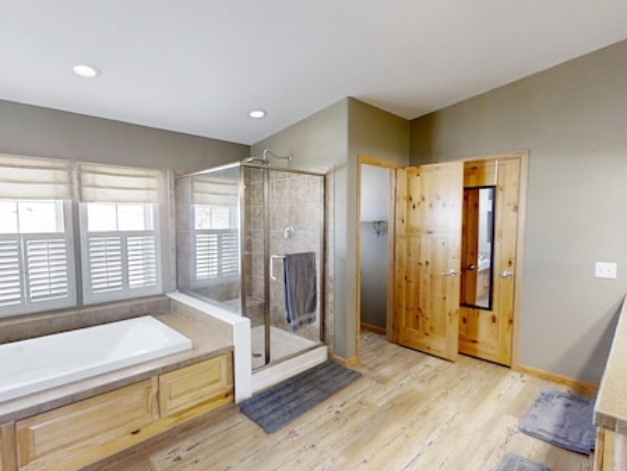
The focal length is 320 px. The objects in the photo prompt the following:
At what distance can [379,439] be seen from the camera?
2.19 meters

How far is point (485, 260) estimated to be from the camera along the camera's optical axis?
11.2 ft

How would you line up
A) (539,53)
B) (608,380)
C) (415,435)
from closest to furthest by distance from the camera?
(608,380), (415,435), (539,53)

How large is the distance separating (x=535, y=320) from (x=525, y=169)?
1385 millimetres

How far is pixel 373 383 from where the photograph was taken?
2914mm

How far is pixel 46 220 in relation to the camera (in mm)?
2629

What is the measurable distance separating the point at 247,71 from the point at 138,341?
7.96 feet

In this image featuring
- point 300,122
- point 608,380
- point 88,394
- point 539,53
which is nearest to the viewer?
point 608,380

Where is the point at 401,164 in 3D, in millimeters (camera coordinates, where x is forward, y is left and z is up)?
(3749, -974, 803)

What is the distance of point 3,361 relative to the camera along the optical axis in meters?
2.23

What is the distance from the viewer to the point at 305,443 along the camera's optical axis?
6.93 feet

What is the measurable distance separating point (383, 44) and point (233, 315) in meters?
2.36

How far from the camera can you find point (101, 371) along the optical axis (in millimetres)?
1952

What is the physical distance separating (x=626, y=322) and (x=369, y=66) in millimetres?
2313

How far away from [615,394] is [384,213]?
303cm

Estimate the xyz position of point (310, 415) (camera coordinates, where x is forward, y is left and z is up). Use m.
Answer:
(2.41, 0.03, -1.35)

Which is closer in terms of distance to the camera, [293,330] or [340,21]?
[340,21]

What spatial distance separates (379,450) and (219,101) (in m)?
2.92

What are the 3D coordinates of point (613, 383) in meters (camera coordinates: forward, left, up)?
(1.21, -1.05, -0.52)

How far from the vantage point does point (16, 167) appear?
2.46 meters

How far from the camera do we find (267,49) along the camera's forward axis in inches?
85.3

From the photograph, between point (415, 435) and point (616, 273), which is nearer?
point (415, 435)

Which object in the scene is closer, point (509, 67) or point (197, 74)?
point (197, 74)
